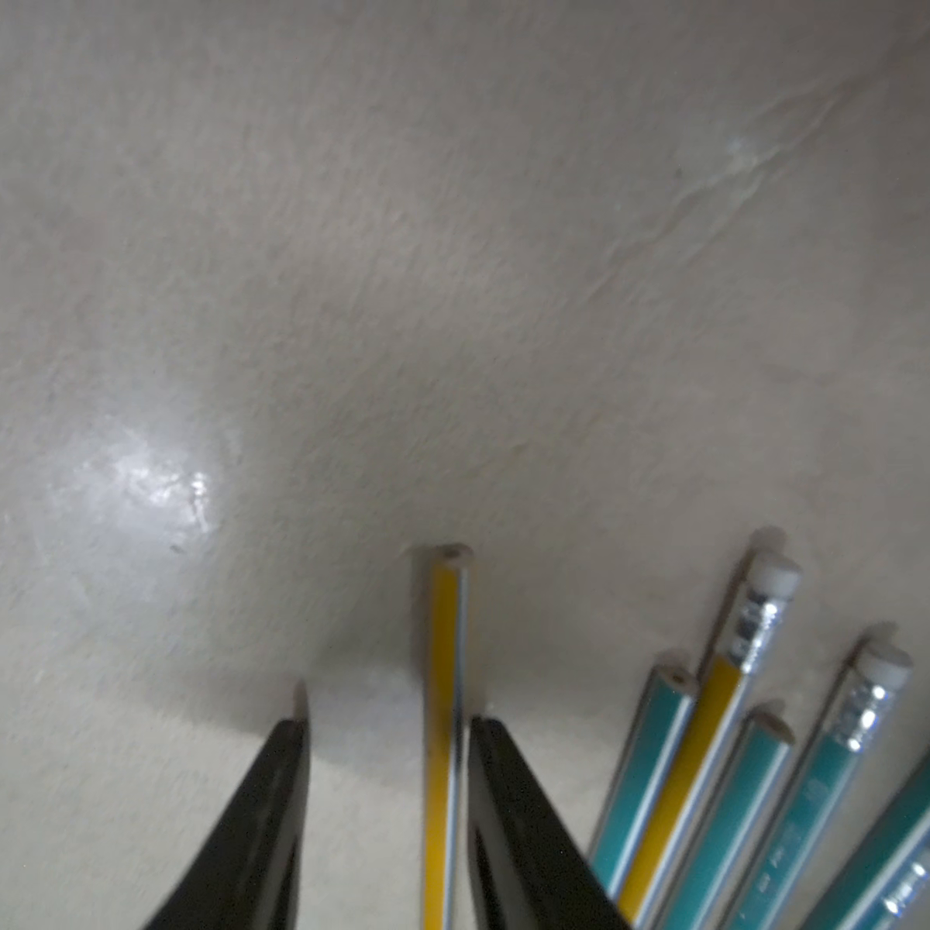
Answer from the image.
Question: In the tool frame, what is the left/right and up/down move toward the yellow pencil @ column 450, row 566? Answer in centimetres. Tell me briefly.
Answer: The gripper should go 0.9cm to the right and 3.4cm up.

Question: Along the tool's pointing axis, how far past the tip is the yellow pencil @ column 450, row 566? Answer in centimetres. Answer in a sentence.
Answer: For the fingertips to be even with the yellow pencil @ column 450, row 566, the arm must advance 0.6cm.

